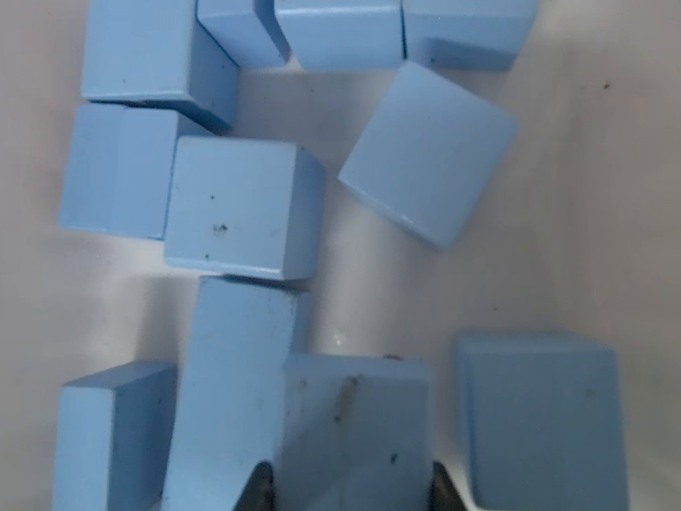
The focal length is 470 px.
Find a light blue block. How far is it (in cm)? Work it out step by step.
Position in the image: (114, 408)
Opposite edges: (52, 498), (157, 505)
Size in pixels = √((157 − 52)² + (505 − 498)²) = 105 px
True size ≈ 2.5 cm
Distance from the camera = focal length × true size ÷ size in pixels = 470 × 2.5 ÷ 105 = 11.2 cm
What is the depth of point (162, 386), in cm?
13.0
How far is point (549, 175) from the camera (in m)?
0.13
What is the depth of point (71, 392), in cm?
11.1
